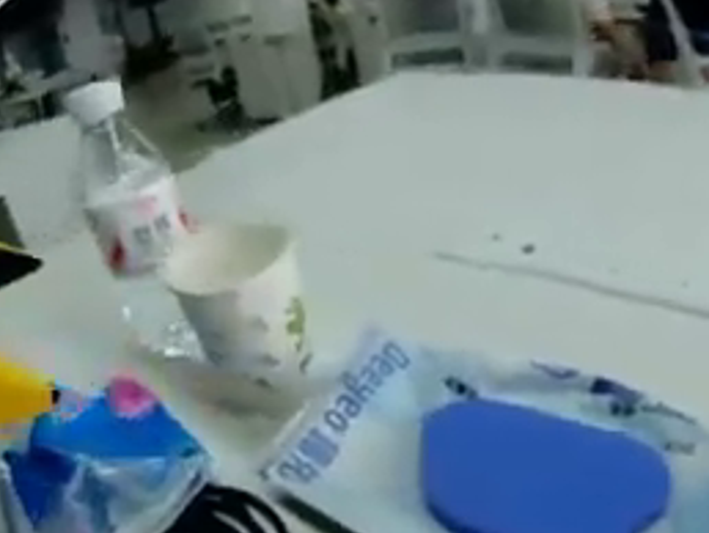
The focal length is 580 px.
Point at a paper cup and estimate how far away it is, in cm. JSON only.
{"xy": [251, 347], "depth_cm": 27.4}
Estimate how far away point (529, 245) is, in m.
0.39
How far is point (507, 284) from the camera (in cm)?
36.1
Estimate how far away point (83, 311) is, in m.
0.44
